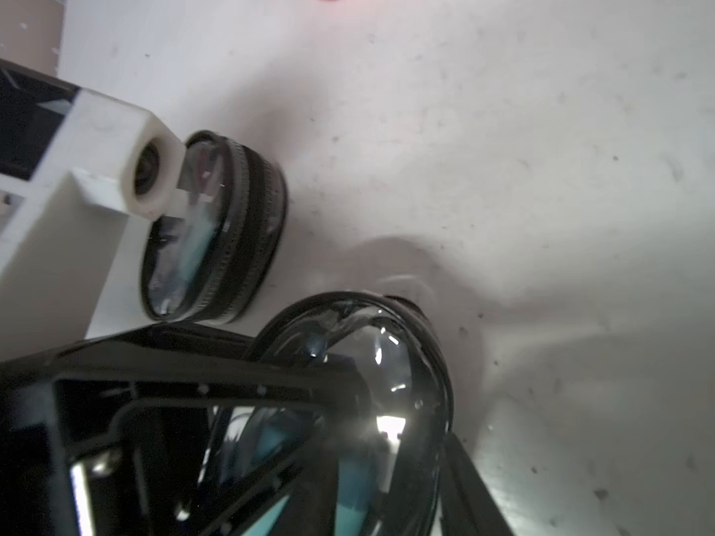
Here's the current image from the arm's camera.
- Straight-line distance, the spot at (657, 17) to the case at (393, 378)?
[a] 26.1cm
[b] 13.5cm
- b
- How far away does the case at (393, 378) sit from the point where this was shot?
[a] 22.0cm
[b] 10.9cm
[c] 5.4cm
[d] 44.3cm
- b
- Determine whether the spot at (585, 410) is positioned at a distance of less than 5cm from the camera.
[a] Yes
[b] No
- b
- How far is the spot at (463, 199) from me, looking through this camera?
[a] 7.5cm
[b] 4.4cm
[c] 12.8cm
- c
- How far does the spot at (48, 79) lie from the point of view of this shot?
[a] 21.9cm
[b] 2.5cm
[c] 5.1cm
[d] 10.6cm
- d
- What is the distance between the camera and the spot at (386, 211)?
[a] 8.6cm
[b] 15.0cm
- b
